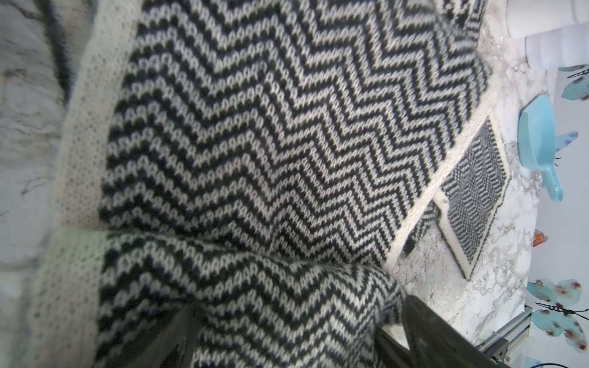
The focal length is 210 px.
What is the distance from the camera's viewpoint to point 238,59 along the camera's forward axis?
0.100 meters

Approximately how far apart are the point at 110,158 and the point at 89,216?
0.027 m

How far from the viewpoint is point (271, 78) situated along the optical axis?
0.106m

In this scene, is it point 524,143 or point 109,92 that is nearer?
point 109,92

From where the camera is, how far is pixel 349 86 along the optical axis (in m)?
0.120

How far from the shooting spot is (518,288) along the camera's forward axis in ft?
1.589

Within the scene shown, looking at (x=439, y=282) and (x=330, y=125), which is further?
(x=439, y=282)

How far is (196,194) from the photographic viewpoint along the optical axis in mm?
105

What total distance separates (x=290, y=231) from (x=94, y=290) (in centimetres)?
9.2

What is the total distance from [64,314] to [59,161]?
0.194ft

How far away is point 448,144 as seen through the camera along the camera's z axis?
14.9 cm

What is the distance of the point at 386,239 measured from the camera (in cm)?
15.1

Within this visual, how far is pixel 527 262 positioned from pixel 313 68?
0.724 meters

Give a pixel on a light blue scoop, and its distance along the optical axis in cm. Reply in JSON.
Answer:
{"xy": [538, 143], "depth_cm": 42.5}

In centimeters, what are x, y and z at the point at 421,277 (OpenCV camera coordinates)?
(15.7, 10.7, 26.1)

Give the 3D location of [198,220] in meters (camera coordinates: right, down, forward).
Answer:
(-0.051, 0.016, 0.107)

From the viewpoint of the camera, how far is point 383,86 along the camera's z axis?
0.126m
